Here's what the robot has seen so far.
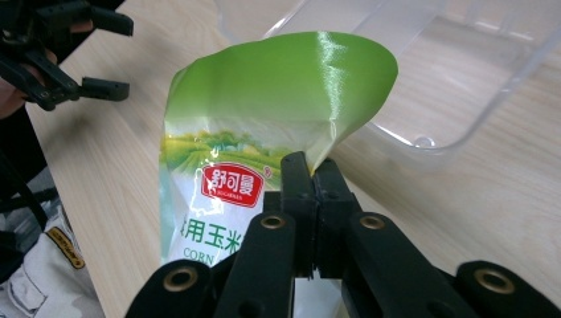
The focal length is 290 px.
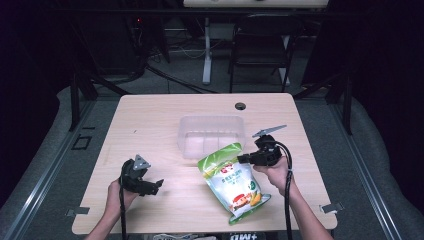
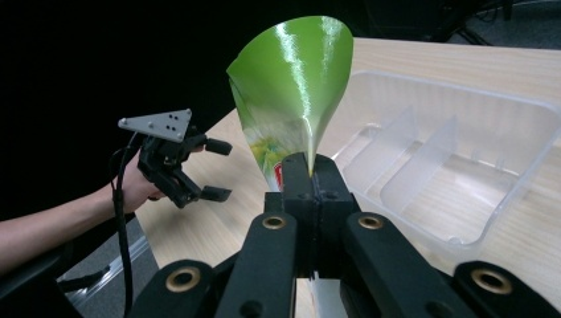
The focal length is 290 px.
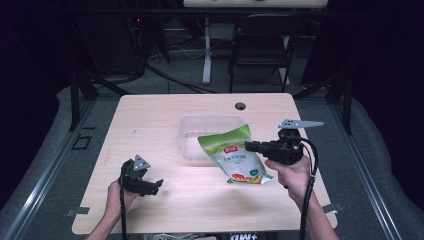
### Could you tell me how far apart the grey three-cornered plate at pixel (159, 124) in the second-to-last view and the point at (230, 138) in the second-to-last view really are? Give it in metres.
0.244 m.

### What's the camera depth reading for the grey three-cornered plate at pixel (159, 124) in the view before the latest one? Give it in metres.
0.339 m.

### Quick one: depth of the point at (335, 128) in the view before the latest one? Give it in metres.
0.416 m.

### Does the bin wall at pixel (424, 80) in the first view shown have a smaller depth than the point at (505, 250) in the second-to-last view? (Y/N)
Y.

